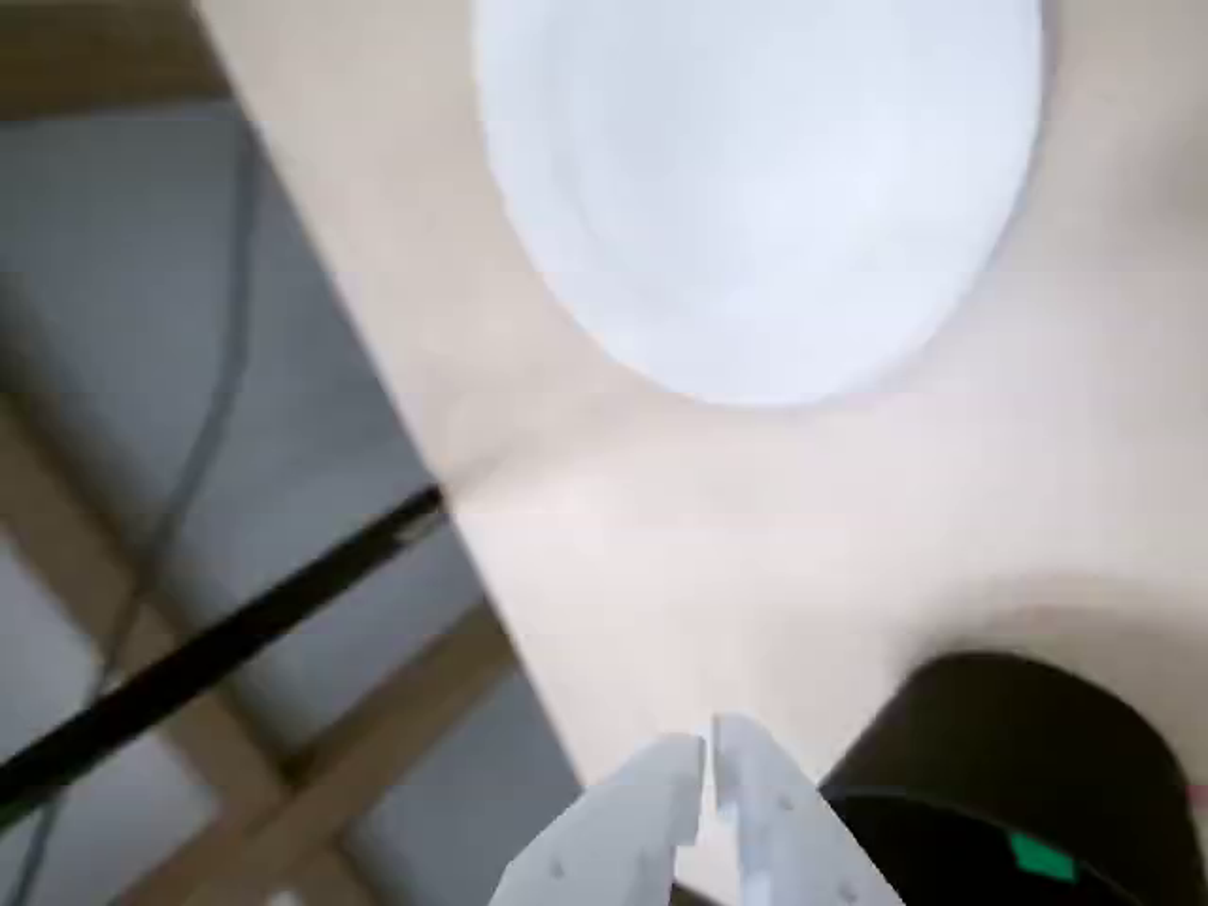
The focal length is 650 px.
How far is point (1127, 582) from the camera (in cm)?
19.4
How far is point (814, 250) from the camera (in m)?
0.199
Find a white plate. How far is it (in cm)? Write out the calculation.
Position in the image: (755, 170)
Endpoints: (504, 203), (1016, 203)
Apparent span = 1016 − 504 = 512 px
Actual span ≈ 16.1 cm
Distance = focal length × actual span / apparent span = 650 × 16.1 / 512 = 20.4 cm
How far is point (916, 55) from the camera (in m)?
0.162
